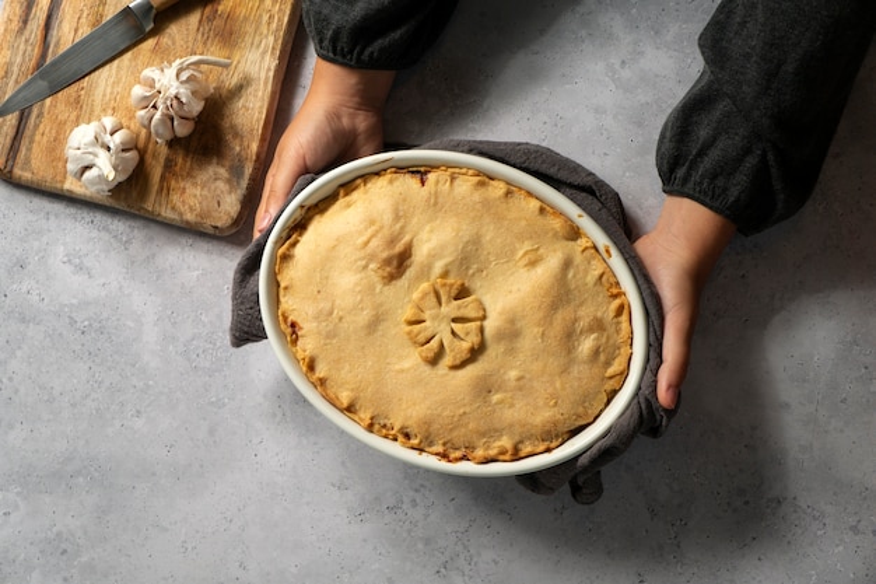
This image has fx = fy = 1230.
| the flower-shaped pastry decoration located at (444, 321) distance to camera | 35.7 inches |
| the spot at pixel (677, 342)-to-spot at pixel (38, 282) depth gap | 6.4 inches |
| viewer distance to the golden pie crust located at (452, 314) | 35.6 inches |
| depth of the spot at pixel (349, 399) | 36.1 inches |
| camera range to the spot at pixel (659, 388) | 37.0 inches |
